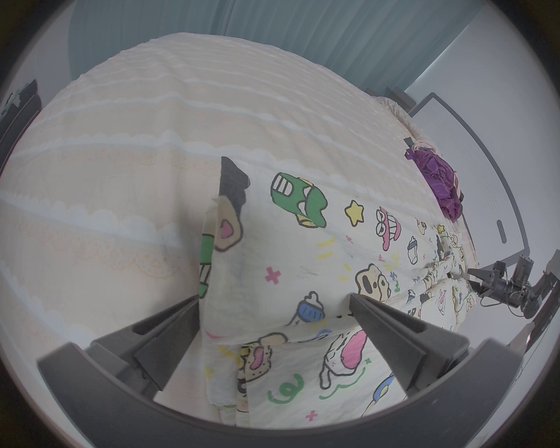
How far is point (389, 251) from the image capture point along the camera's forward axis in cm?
13.8

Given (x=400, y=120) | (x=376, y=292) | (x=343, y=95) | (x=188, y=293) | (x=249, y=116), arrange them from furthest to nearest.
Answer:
(x=400, y=120) → (x=343, y=95) → (x=249, y=116) → (x=376, y=292) → (x=188, y=293)

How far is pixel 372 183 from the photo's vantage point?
0.186 metres

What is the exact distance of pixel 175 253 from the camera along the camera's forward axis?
75 millimetres

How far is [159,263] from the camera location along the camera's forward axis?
0.069m

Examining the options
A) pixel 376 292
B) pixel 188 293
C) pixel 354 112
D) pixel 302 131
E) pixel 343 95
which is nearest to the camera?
pixel 188 293

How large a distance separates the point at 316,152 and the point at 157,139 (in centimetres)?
16.1

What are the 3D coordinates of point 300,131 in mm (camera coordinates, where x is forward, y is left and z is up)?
(168, -26, 114)

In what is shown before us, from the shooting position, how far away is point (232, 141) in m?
0.123

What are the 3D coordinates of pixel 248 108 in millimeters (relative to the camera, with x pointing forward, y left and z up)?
(153, 38, 140)

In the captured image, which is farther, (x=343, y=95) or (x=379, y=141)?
(x=343, y=95)

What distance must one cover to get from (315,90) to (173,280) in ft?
1.445

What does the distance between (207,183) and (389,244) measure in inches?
7.14

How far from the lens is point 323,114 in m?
0.224

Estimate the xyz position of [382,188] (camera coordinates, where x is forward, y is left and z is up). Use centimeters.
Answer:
(19.3, -15.1, 5.2)

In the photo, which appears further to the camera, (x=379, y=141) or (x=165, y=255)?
(x=379, y=141)

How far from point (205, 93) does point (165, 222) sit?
0.176 meters

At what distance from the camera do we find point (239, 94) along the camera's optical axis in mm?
162

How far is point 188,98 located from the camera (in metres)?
0.128

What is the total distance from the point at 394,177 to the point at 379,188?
9.2 cm

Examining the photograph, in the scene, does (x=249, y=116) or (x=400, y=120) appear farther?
(x=400, y=120)

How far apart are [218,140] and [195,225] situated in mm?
81

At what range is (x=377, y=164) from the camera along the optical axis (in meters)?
0.224
